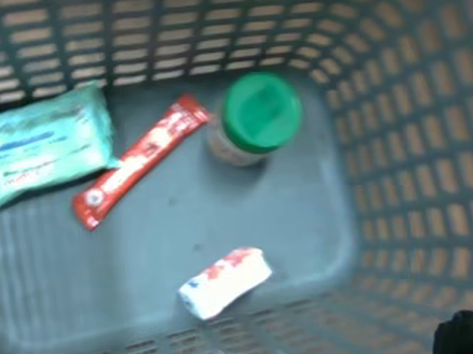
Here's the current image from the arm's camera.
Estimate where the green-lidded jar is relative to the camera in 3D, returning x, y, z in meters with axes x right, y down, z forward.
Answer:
(0.027, -0.040, 0.391)
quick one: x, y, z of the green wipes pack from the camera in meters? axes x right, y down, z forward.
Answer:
(-0.156, -0.020, 0.403)
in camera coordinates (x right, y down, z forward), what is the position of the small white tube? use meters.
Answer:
(0.004, 0.093, 0.395)
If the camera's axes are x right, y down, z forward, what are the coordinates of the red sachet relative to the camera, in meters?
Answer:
(-0.074, -0.004, 0.438)
